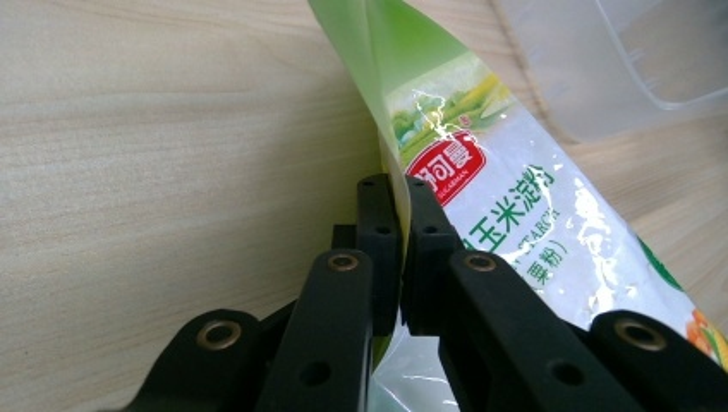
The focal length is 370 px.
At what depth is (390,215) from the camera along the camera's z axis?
94mm

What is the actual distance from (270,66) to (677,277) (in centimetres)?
26.8

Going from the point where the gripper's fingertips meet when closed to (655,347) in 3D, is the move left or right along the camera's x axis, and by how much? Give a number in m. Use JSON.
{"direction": "right", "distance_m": 0.034}

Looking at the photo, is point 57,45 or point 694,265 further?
point 694,265

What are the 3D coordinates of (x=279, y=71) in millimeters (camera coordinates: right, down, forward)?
(-33, -53, 145)

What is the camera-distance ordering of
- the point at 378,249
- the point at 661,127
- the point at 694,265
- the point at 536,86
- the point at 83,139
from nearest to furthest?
the point at 378,249, the point at 83,139, the point at 536,86, the point at 694,265, the point at 661,127

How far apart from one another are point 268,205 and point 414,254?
0.063 meters

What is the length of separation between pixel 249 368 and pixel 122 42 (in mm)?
118

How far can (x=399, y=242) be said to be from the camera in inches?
3.37

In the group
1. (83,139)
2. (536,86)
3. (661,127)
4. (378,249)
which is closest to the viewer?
(378,249)

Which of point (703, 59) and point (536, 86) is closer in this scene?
point (536, 86)

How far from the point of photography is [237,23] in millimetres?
143

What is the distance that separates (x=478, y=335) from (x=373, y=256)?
0.030m

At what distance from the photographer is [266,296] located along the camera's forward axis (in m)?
0.118

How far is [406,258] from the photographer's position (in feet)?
0.286

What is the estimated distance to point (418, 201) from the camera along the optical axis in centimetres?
9.7

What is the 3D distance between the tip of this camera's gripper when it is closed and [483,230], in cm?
5.4

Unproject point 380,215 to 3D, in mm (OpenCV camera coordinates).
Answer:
(4, 2, 93)

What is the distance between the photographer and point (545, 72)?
0.216 meters

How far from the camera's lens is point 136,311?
100mm

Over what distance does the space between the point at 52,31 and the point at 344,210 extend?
106mm

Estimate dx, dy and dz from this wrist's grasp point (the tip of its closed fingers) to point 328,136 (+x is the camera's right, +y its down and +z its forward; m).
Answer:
(-0.024, -0.029, 0.035)

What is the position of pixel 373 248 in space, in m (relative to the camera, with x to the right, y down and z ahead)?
(0.002, 0.009, 0.084)

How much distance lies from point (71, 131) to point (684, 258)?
332 mm

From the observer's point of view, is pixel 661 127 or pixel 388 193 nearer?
pixel 388 193

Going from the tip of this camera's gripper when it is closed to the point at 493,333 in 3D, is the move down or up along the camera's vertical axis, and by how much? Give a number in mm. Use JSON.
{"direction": "down", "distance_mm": 18}

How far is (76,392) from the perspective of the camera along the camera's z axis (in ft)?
0.294
